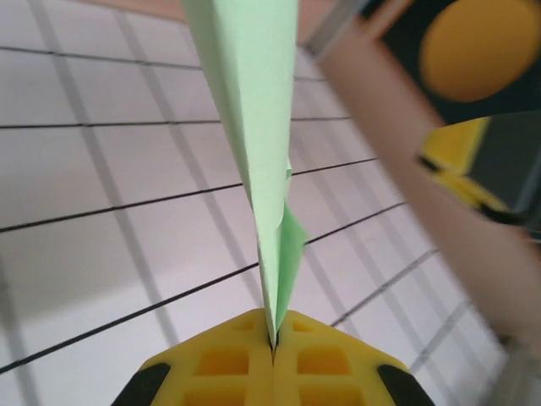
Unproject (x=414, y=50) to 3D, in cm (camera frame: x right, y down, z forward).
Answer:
(28.7, -30.4, 65.2)

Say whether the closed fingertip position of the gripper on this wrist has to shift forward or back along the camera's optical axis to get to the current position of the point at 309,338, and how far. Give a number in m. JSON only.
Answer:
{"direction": "back", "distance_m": 0.021}

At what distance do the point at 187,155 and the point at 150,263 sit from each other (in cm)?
14.4

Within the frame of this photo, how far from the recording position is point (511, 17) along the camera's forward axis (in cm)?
54.5

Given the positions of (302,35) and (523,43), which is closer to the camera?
(523,43)

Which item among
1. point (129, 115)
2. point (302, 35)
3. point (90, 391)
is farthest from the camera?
point (302, 35)

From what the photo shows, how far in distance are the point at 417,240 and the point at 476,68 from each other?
0.32m

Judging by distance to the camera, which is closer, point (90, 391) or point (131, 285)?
point (90, 391)

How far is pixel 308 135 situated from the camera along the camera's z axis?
563 mm

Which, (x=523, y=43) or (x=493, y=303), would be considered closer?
(x=523, y=43)

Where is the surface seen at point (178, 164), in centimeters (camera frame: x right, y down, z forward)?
(-10.3, -4.6, 38.3)

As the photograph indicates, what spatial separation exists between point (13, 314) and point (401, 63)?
0.72m

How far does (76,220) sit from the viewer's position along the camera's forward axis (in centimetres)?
29.1

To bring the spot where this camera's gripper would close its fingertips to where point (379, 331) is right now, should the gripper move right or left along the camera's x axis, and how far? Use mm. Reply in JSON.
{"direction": "right", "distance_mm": 138}

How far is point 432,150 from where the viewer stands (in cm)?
21.6

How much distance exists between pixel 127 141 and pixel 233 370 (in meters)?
0.34

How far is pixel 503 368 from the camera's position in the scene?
0.53 m

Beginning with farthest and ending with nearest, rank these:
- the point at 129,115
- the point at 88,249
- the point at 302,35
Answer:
1. the point at 302,35
2. the point at 129,115
3. the point at 88,249

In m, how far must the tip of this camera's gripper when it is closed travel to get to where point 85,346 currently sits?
0.22

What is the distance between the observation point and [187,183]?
0.38 m

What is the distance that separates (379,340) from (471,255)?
1.118 feet

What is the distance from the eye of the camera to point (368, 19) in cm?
70.2

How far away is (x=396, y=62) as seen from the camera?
26.67 inches

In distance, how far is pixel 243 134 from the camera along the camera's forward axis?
60 mm

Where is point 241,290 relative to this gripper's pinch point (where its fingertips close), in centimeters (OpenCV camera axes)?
(-3.0, 5.4, 25.1)

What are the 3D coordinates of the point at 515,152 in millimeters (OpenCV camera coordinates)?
(137, -29, 184)

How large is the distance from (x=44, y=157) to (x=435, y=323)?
540 mm
